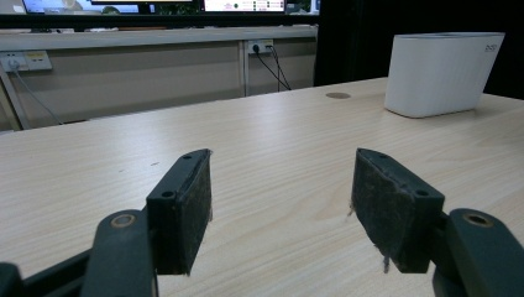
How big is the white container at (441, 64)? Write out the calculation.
Real size ≈ 14.5 cm
Edge pixels: (389, 74), (488, 74)
Size in pixels = 488 - 389 = 99 px
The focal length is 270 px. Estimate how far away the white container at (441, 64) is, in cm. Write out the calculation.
Distance = focal length · real size / size in pixels = 270 · 14.5 / 99 = 39.5 cm
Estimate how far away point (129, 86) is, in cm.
140.4
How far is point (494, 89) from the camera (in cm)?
88.5
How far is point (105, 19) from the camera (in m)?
0.877
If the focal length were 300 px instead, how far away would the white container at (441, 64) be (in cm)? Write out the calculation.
Distance = focal length · real size / size in pixels = 300 · 14.5 / 99 = 43.9 cm
